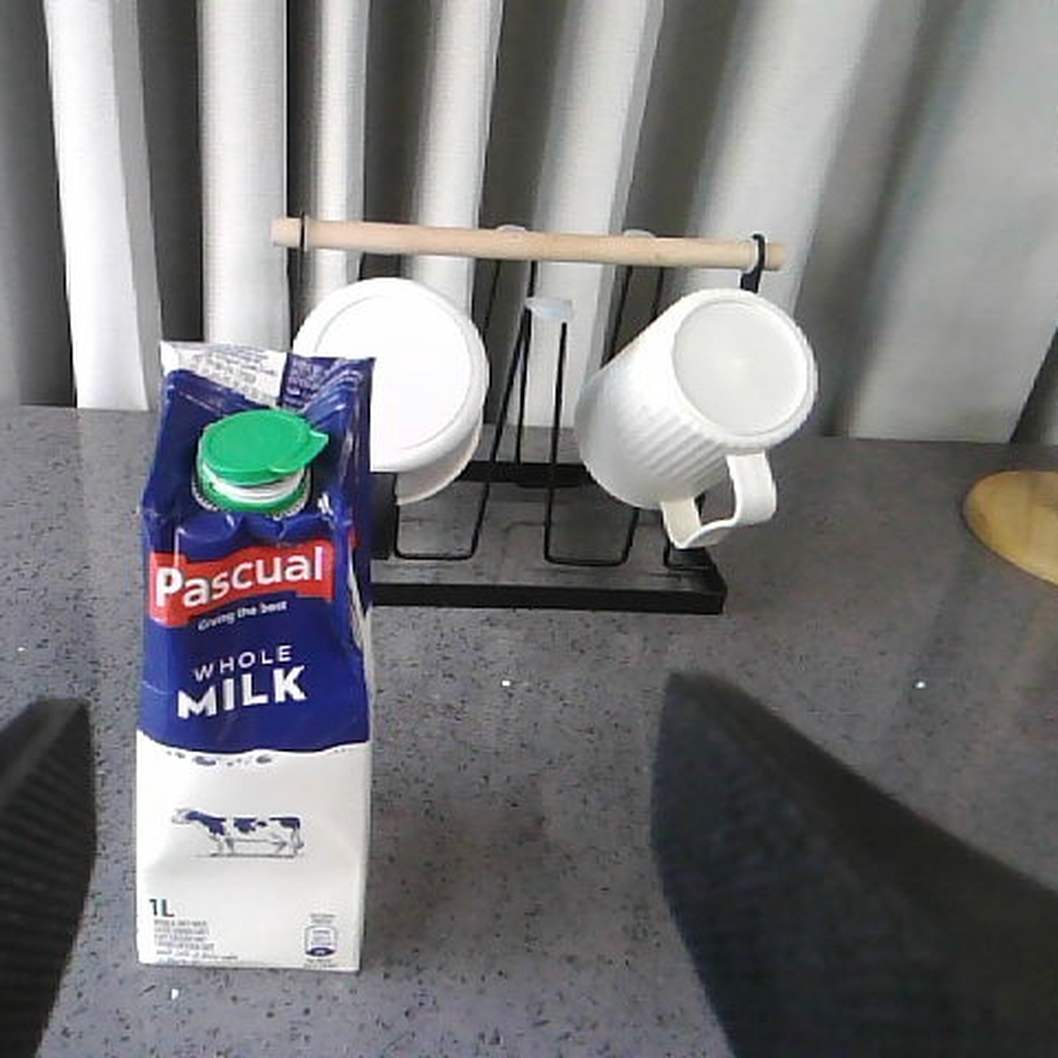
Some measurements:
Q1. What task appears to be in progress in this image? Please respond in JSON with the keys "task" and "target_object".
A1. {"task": "approaching an object, apparently to grasp it", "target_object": "milk carton"}

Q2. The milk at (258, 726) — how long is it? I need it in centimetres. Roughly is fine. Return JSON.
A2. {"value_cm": 21}

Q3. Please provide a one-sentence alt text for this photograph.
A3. A blue and white carton of Pascual whole milk stands on a speckled grey surface in front of a rack holding white mugs, with pale curtains behind.

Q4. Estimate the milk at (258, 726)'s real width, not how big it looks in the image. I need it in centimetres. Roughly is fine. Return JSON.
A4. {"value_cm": 6}

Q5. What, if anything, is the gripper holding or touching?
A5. Nothing; the gripper appears open and empty.

